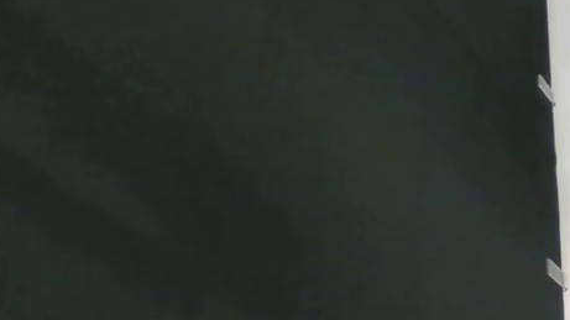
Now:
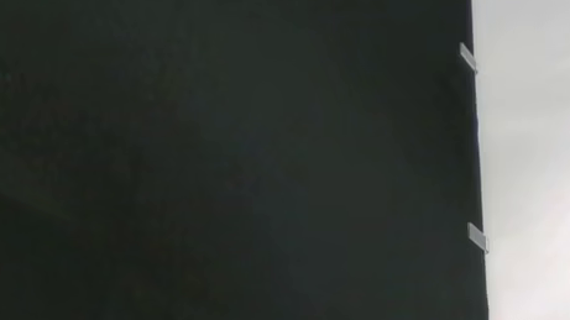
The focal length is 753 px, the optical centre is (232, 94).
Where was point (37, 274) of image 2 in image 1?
[134, 291]
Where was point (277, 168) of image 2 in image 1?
[358, 196]
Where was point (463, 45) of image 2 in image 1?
[540, 76]
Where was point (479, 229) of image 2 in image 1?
[557, 265]
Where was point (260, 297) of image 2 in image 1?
out of view
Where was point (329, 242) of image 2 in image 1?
[409, 273]
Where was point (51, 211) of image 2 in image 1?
[147, 230]
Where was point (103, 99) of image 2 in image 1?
[195, 122]
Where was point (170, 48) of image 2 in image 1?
[256, 74]
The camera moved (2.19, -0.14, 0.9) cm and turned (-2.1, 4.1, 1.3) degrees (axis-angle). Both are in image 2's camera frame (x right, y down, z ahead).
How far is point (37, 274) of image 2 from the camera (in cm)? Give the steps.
In image 1: (134, 291)
Lens distortion: small
With the camera's turn undone = (134, 291) rotated by (2.1, -4.1, -1.3) degrees = (84, 267)
Disparity in x = 84 - 37 = 47 px
Pixels from centre = 84 - 232 = -148 px
Depth = (focal length * move right - pixels from centre * move ahead) / disparity = (753 * 2.19 - (-148) * 0.9) / 47 = (1649.07 - (-133.2)) / 47 = 1782.27 / 47 = 37.9 cm
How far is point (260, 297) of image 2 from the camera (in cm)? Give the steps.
In image 1: out of view, so can't triangulate
Estimated depth: about 52.1 cm
